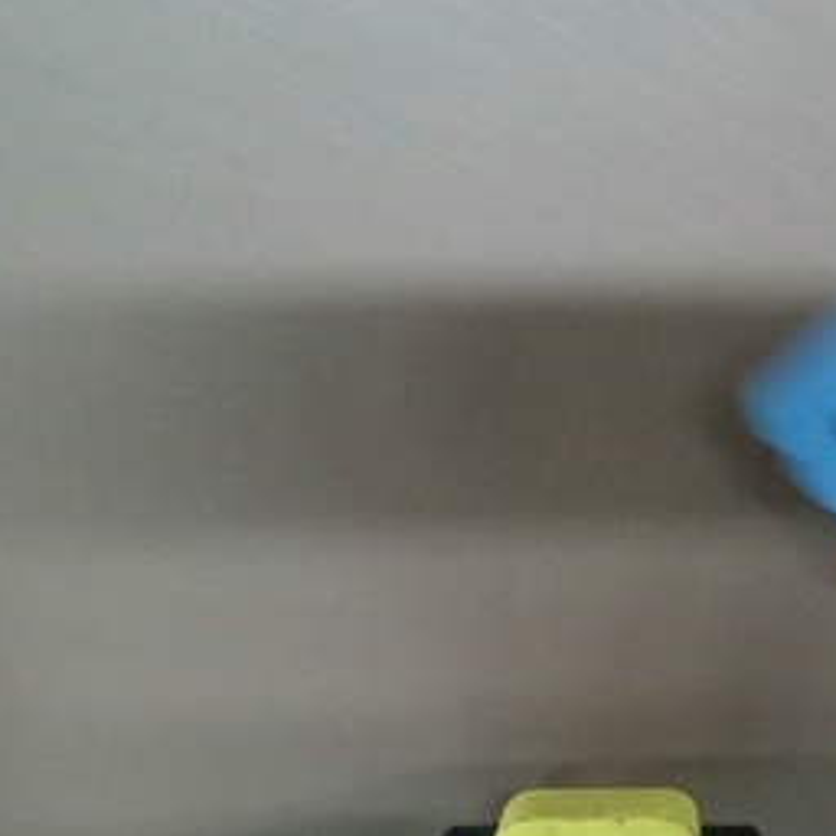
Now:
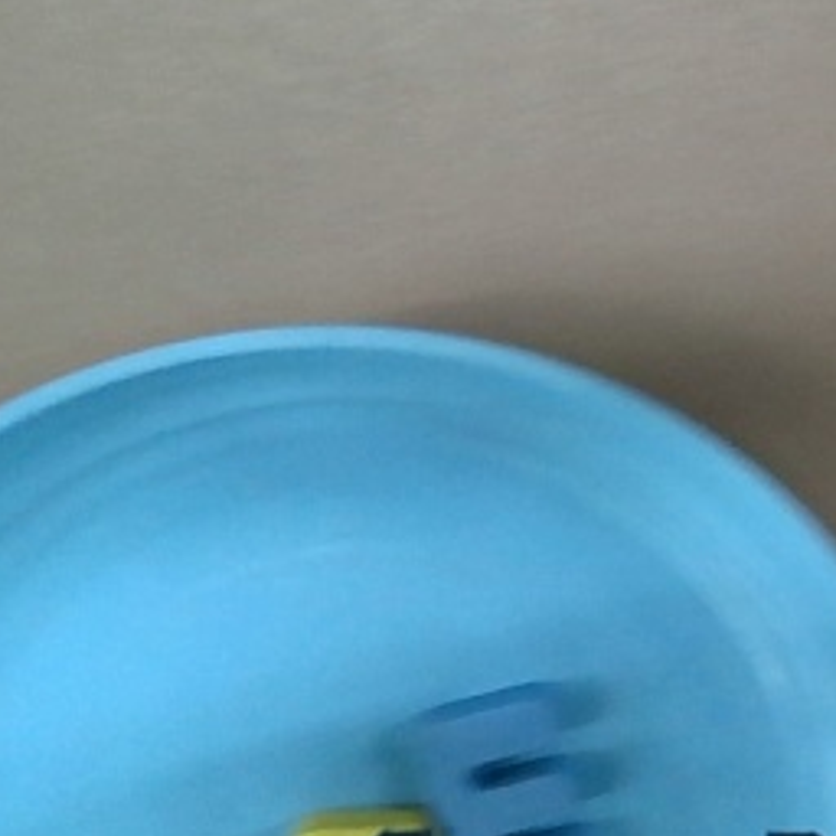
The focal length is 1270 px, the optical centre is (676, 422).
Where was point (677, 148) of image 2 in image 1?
out of view
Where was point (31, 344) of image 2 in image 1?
out of view
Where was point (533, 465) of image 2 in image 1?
out of view
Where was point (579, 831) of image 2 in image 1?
out of view
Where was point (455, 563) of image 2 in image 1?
out of view
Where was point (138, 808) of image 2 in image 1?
out of view
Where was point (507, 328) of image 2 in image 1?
out of view
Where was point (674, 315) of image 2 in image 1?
out of view
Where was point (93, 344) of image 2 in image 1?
out of view
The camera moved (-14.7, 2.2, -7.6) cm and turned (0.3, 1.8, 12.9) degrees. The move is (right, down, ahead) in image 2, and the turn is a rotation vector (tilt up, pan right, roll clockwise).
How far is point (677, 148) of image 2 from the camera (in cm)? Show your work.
Same point in image 1: out of view, so can't triangulate
Estimated depth ≈ 21.1 cm
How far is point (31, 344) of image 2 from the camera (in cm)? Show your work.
Same point in image 1: out of view, so can't triangulate
Estimated depth ≈ 20.2 cm
